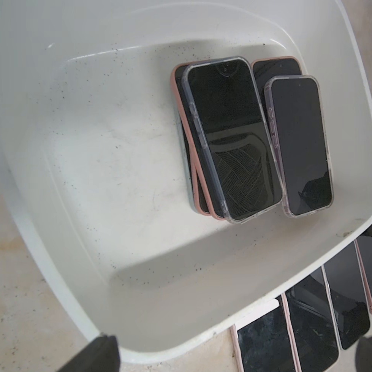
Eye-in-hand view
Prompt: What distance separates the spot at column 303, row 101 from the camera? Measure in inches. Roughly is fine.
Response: 11 in

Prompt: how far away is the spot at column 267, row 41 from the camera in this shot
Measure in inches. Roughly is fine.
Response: 13 in

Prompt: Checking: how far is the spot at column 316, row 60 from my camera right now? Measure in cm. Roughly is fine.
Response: 31 cm

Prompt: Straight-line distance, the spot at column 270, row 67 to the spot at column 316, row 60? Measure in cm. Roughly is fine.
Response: 8 cm

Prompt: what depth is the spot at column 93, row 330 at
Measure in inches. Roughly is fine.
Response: 7 in

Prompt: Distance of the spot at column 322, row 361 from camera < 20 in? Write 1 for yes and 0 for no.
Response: 1

